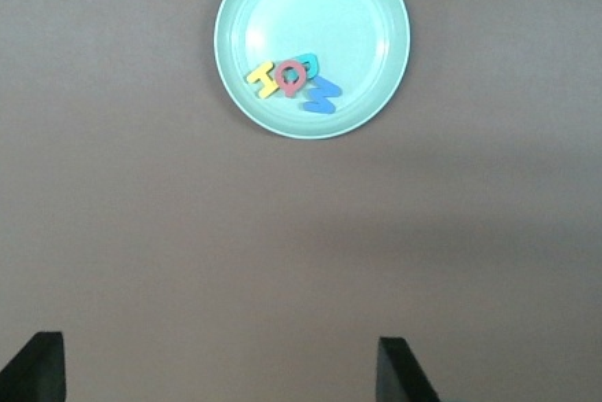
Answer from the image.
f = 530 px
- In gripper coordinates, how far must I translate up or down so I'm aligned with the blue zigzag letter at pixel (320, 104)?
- Up by 0.088m
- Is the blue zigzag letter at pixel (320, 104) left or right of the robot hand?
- Right
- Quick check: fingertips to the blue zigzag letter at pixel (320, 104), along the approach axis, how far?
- 0.416m
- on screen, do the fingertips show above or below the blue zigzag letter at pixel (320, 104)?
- Below
